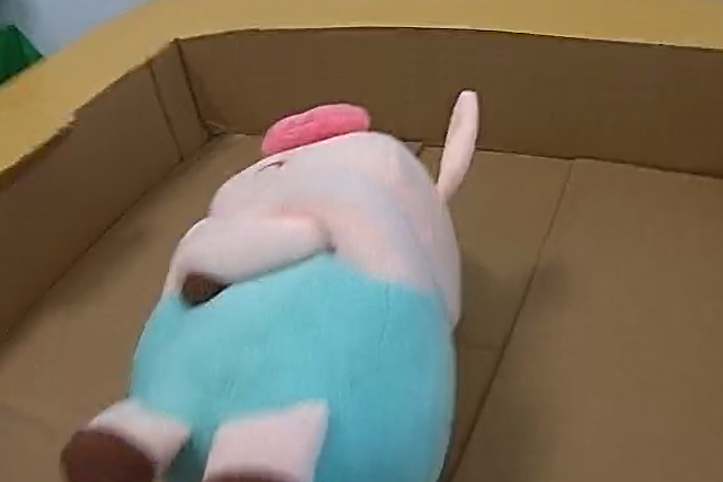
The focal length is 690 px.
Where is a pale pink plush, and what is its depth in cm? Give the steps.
Location: (332, 120)
Endpoints: (263, 138), (366, 112)
Size in the image = sqrt((366 - 263)^2 + (138 - 112)^2) = 106 px
Real size: about 4.2 cm
Distance from the camera = focal length * real size / size in the image = 690 * 4.2 / 106 = 27.3 cm
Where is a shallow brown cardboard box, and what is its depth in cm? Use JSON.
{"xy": [714, 292], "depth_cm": 30.6}
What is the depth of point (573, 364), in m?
0.28
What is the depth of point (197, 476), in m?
0.18
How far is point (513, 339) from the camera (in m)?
0.30
